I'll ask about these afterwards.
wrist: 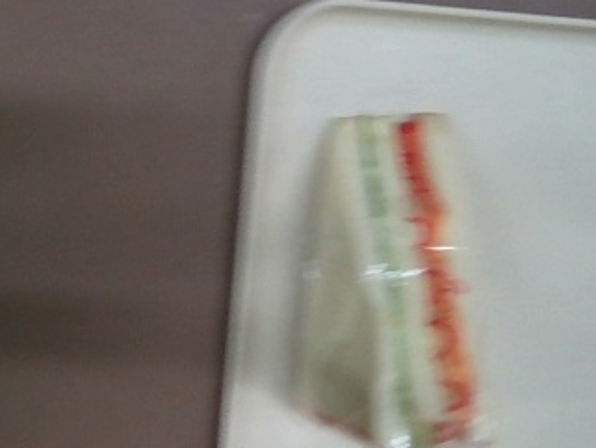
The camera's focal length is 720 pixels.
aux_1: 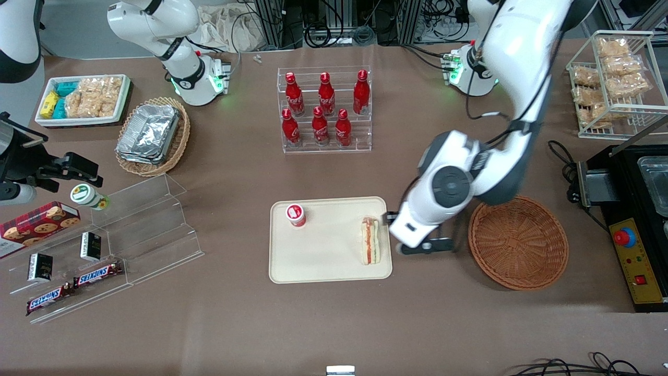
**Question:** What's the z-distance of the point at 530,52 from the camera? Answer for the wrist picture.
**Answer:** 343 mm

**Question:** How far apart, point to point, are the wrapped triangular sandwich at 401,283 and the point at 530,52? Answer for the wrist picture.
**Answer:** 121 mm

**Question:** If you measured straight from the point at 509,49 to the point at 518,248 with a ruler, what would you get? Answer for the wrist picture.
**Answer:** 92 mm

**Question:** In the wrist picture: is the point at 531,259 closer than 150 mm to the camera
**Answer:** no

